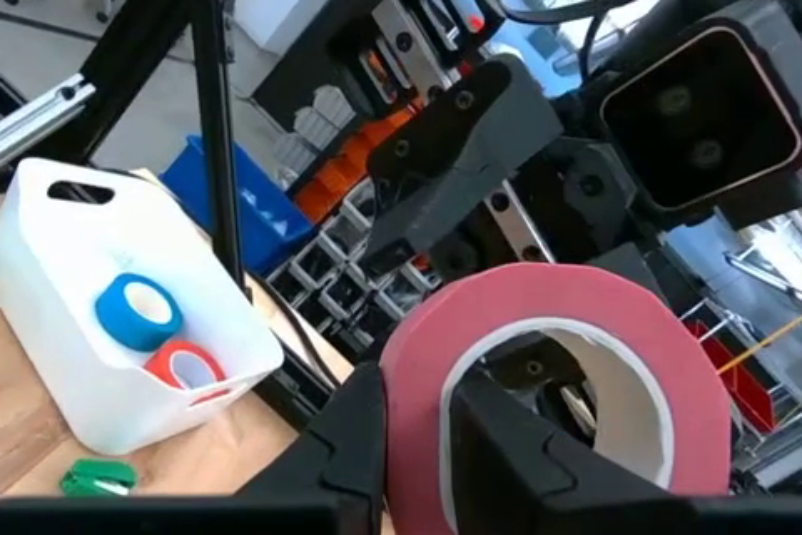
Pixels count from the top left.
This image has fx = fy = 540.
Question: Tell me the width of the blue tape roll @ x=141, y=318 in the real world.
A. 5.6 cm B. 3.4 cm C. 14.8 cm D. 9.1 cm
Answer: A

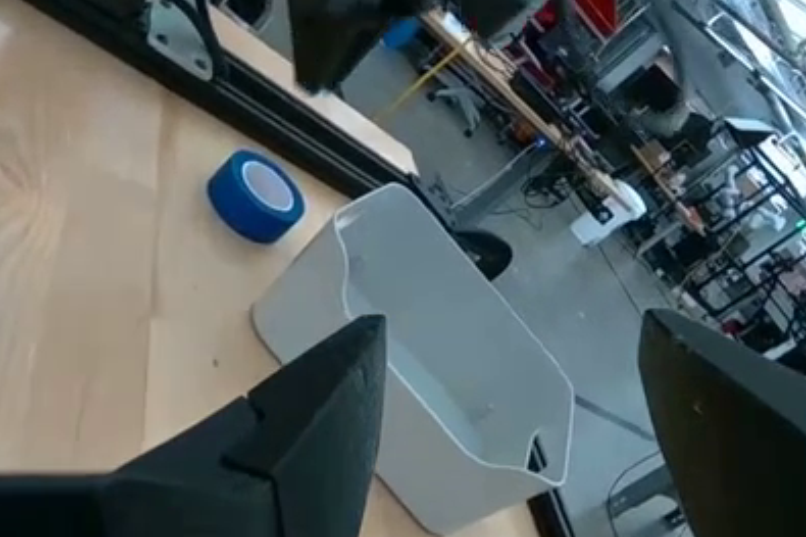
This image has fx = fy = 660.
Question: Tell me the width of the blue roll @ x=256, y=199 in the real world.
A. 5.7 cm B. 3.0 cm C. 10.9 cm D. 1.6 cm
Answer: A

